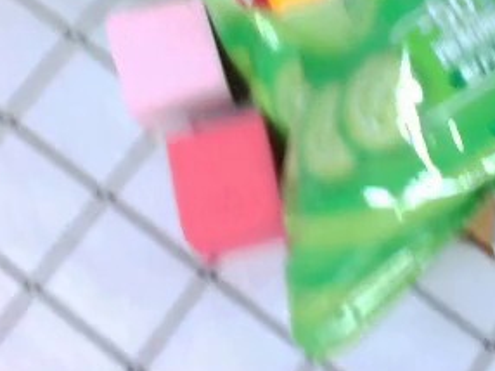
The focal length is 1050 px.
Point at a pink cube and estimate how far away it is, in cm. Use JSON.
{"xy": [161, 42], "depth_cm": 38.2}
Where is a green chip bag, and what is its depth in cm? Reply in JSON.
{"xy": [426, 73], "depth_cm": 32.6}
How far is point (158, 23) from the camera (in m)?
0.385
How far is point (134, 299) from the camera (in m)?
0.387
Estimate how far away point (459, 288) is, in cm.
38.6
